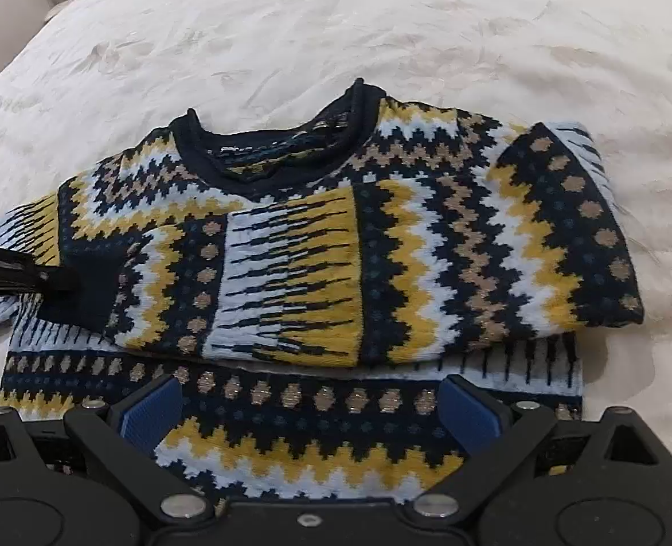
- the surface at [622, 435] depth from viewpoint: 7.5 centimeters
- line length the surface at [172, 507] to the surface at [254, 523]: 1.3 centimeters
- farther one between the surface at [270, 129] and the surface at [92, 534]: the surface at [270, 129]
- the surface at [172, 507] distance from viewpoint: 5.5 centimeters
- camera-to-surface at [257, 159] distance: 25.2 centimeters
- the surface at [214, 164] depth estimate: 26.0 centimeters
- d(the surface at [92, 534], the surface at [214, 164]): 24.5 centimeters
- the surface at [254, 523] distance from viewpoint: 5.3 centimeters
